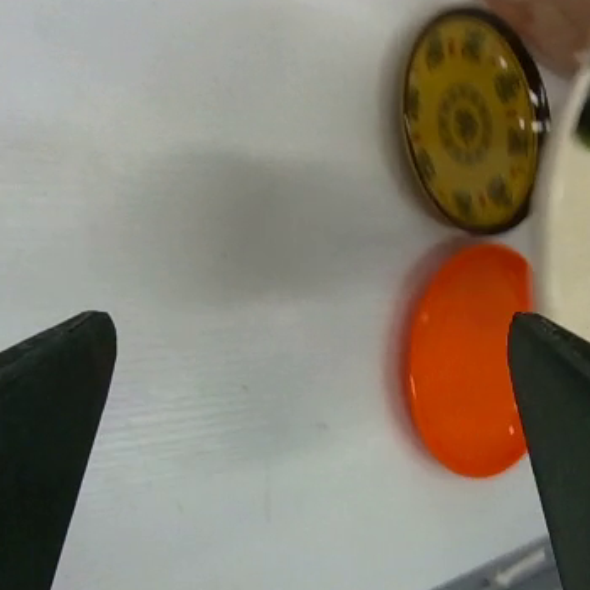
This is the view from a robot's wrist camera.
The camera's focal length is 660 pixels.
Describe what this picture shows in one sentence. Two dark gripper fingers reach over a pale surface with a shiny orange-red dish, a patterned brown-gold dish and part of a cream-coloured object at the right.
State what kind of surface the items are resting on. They are on a whitish, smooth surface that looks like a tabletop.
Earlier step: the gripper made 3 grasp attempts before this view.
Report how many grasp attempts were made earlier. 3 grasp attempts
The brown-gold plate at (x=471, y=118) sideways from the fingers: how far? right 97 mm
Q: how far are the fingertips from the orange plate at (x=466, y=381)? 299 mm
